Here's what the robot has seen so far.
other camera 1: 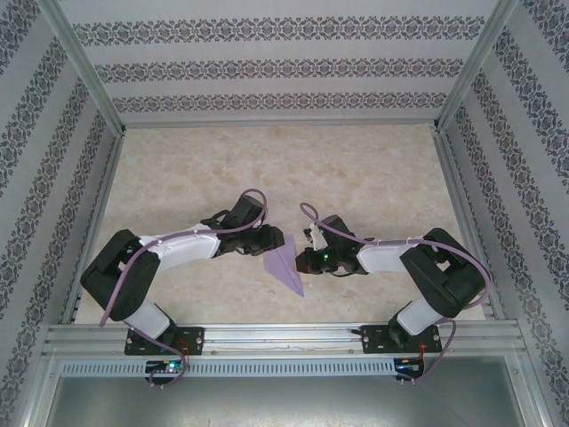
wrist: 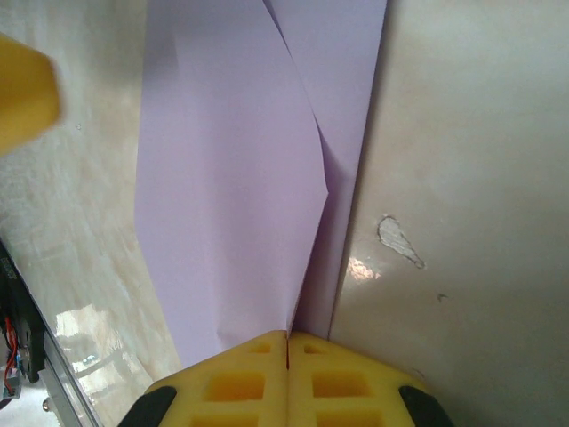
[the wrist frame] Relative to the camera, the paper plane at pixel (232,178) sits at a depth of 9.9 cm.
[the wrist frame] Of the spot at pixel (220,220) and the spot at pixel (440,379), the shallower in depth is the spot at pixel (440,379).
